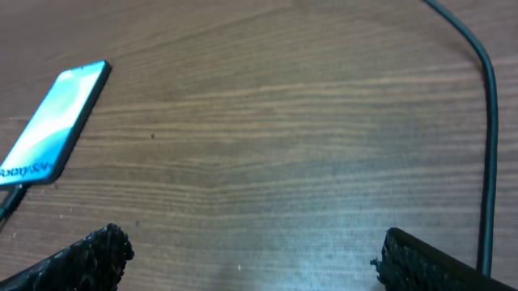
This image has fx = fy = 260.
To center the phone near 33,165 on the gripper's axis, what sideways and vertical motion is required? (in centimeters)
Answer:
The gripper should go 20.9cm to the left and 4.7cm down.
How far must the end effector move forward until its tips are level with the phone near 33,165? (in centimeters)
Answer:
13.9cm along the approach axis.
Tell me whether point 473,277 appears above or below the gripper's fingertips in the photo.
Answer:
Point 473,277 appears below the gripper's fingertips in the photo.
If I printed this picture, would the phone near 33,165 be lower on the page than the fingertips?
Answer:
No.
